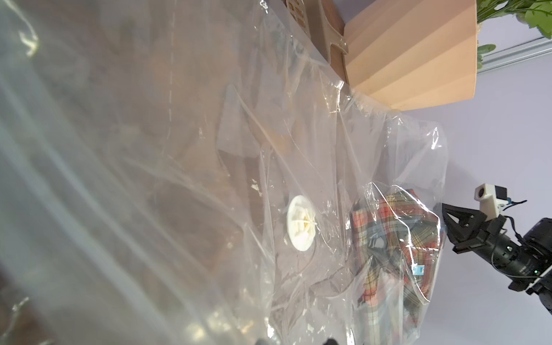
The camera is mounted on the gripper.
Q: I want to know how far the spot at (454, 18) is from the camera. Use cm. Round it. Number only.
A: 30
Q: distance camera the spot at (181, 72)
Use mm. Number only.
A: 149
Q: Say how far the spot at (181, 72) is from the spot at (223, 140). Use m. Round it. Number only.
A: 0.04
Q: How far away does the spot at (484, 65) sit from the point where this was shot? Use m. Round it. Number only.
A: 0.59
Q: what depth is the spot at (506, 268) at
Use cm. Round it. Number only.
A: 39
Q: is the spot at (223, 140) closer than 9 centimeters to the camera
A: no
